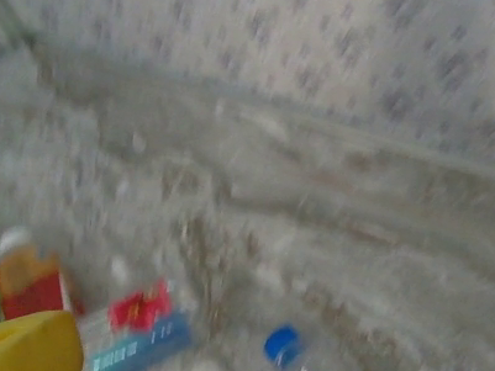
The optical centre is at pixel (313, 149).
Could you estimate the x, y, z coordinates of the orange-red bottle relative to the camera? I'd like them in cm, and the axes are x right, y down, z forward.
-24.8, 11.8, 41.9

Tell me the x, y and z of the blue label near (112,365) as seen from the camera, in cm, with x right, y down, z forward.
-16.0, 17.2, 38.1

